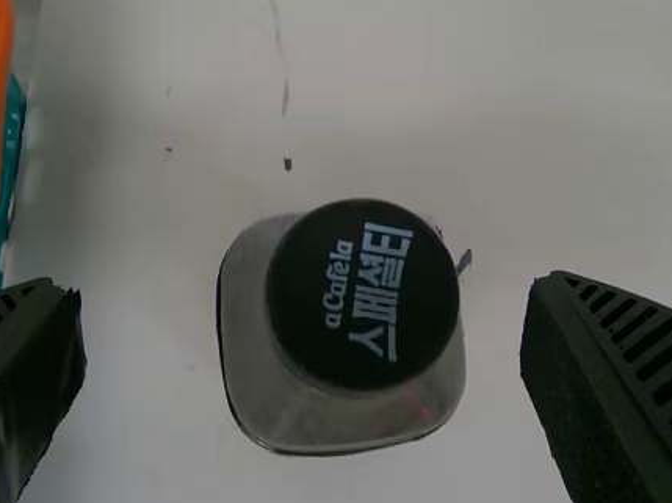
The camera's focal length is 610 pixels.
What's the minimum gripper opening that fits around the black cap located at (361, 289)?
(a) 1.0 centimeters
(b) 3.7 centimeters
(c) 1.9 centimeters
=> (b)
